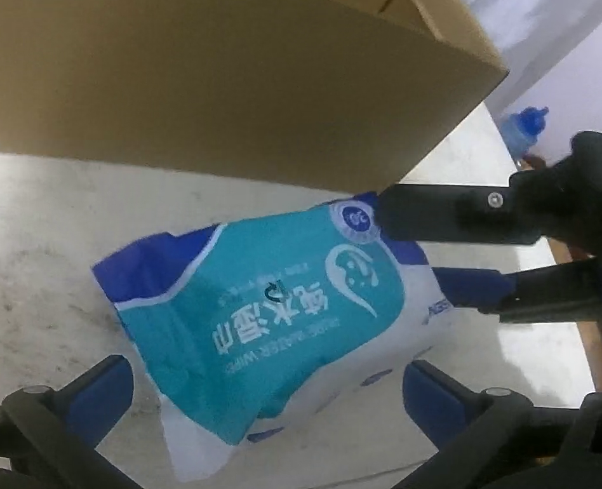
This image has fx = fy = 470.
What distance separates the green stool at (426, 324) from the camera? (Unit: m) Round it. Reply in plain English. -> No green stool in view, so I can't say.
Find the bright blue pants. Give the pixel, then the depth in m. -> I can't see the bright blue pants here.
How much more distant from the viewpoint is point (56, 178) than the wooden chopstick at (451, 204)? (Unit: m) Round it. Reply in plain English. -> I can't spot any wooden chopstick.
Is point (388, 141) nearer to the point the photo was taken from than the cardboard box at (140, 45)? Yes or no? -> no
